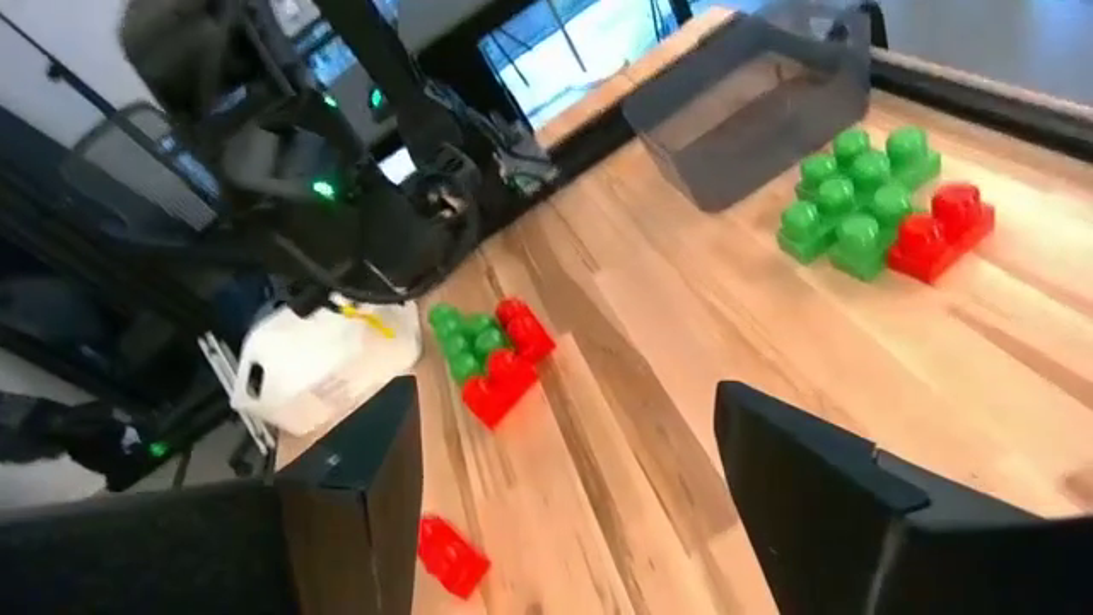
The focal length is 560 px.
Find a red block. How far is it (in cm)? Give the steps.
Location: (943, 233)
Edge pixels: (922, 214), (959, 257)
Size in pixels = √((959 − 922)² + (257 − 214)²) = 57 px
Physical size ≈ 3.9 cm
Distance = focal length × physical size / size in pixels = 560 × 3.9 / 57 = 38.3 cm
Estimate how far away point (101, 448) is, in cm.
70.6
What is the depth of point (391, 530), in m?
0.073
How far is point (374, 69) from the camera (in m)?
0.549
